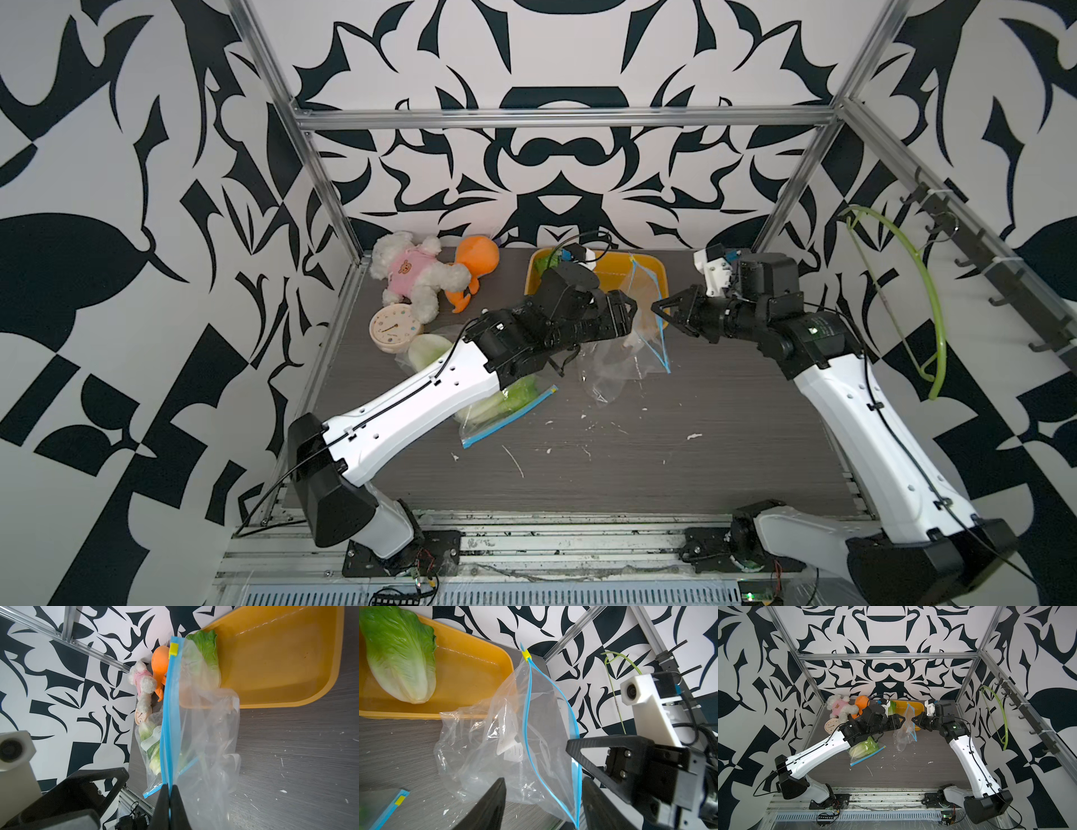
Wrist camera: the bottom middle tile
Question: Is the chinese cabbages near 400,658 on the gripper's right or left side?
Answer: The chinese cabbages near 400,658? left.

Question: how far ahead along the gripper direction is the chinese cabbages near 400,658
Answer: I'd say 195 millimetres.

